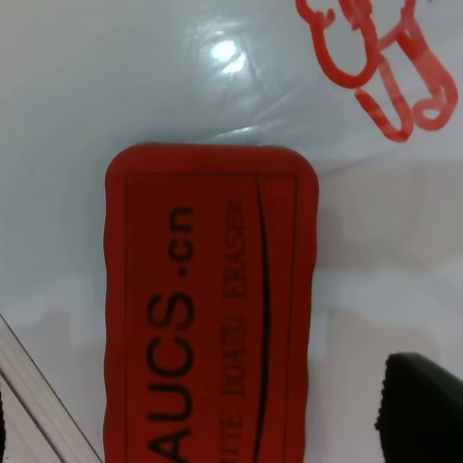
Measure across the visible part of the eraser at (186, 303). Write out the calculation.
Real size ≈ 5.6 cm
Edges: (106, 303), (309, 304)
Size in pixels = √((309 − 106)² + (304 − 303)²) = 203 px
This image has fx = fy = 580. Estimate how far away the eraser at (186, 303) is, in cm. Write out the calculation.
Distance from the camera = focal length × real size / size in pixels = 580 × 5.6 / 203 = 16.0 cm
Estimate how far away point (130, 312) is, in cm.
16.2
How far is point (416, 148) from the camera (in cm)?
17.1
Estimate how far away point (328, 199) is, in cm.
17.5
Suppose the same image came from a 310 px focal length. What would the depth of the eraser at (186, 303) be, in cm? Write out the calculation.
Distance from the camera = focal length × real size / size in pixels = 310 × 5.6 / 203 = 8.6 cm
